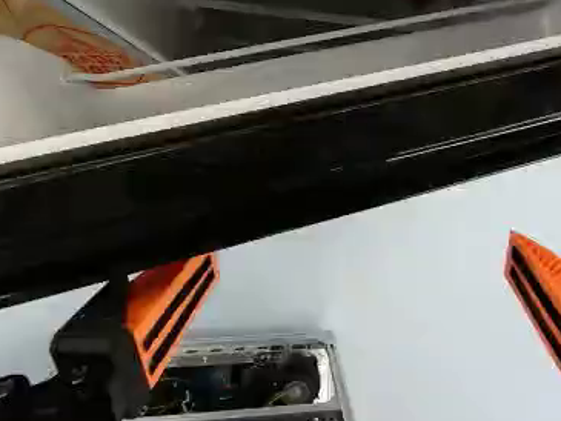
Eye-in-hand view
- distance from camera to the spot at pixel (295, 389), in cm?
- 83.3cm
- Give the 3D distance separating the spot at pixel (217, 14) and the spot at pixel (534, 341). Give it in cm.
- 112.3cm
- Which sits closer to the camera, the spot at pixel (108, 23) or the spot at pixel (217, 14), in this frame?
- The spot at pixel (108, 23)
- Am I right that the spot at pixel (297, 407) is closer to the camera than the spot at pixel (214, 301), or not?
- Yes
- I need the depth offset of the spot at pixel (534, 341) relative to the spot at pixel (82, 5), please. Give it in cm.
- 67.7cm
